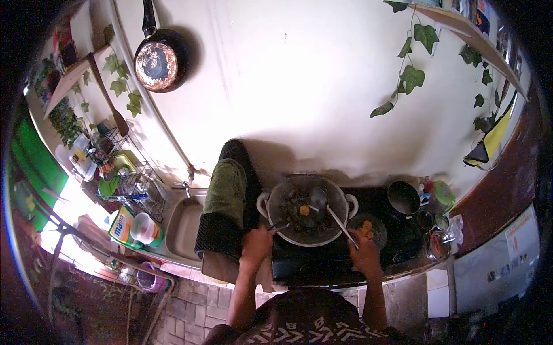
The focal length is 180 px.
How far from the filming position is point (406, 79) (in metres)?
0.30

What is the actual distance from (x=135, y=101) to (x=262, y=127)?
514mm

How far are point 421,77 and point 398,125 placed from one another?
342 mm

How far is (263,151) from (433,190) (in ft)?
3.00

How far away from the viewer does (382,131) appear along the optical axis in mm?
594

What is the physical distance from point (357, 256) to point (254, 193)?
42.7 centimetres

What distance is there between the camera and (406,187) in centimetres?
72.0

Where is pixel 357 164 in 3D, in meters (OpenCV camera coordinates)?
(0.338, -0.056, 0.707)

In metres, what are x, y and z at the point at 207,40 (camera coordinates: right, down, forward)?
(-0.187, -0.357, 0.329)

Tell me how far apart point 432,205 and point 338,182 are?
0.58 meters

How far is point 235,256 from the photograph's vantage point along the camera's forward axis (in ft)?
1.38

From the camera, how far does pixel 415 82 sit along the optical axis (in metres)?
0.28

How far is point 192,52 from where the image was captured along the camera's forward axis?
1.166 ft

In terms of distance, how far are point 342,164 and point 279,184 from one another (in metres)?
0.28

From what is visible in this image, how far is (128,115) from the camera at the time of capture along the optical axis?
1.659 feet

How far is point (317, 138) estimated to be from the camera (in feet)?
2.10

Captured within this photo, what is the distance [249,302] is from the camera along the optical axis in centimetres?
38.1

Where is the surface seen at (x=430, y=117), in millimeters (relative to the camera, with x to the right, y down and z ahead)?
(670, -269, 533)
